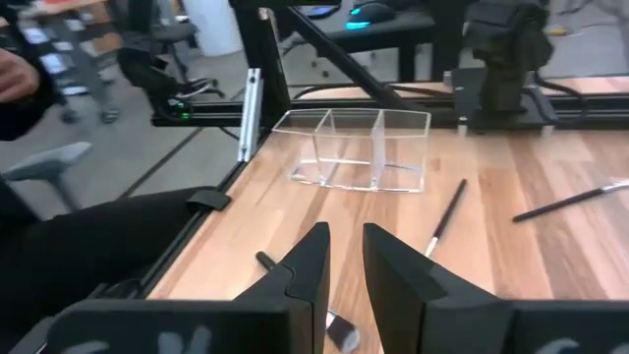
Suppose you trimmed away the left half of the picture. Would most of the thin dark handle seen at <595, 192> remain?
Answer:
yes
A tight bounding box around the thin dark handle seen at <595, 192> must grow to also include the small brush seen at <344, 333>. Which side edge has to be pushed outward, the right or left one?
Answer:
left
